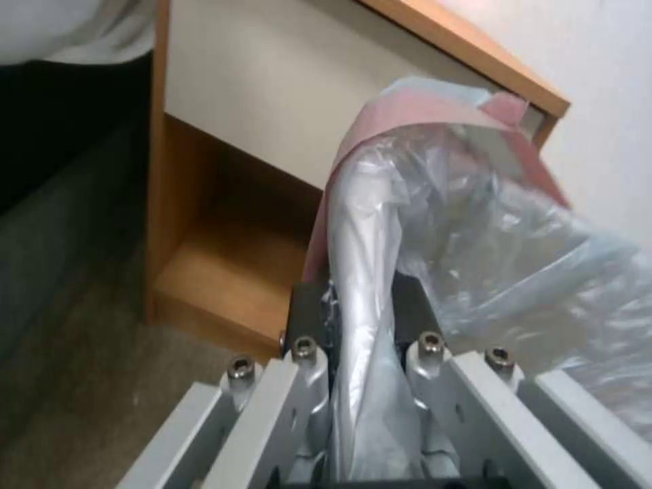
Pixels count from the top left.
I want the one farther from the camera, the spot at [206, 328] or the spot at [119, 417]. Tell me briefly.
The spot at [206, 328] lies farther out.

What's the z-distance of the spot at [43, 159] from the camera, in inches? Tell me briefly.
Roughly 13 inches from the viewpoint.

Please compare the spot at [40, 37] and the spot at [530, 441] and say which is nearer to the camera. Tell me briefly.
Should be the spot at [530, 441].

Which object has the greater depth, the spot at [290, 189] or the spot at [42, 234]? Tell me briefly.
That would be the spot at [290, 189].

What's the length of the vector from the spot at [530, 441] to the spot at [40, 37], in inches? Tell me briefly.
That's roughly 14 inches.

